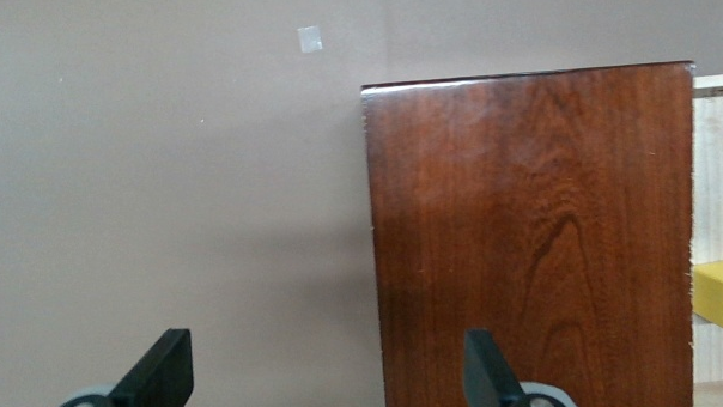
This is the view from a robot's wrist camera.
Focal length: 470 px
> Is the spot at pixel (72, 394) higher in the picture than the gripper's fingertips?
no
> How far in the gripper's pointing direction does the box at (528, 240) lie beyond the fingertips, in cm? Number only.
20.7
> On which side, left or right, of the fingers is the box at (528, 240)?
right
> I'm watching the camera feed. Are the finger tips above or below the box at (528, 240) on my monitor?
below
